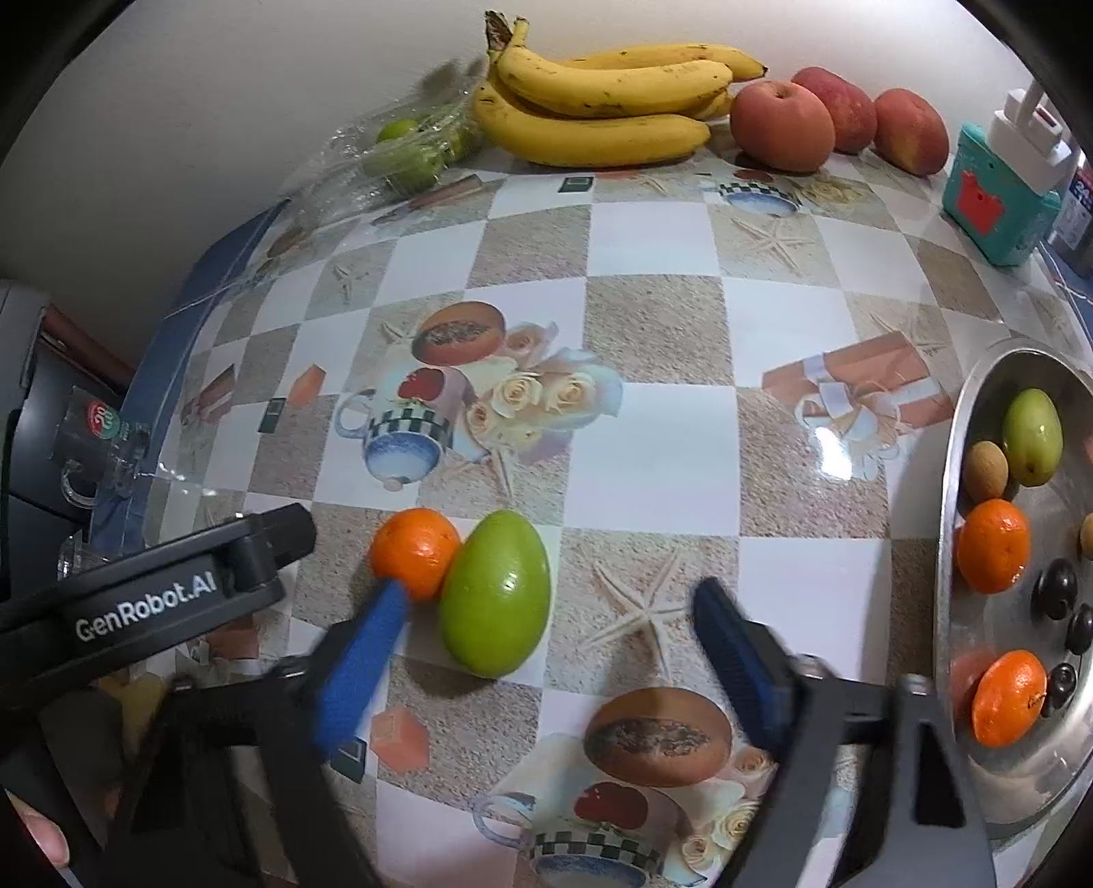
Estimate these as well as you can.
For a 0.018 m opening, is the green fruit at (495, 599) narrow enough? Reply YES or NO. NO
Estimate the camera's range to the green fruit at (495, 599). About 120 mm
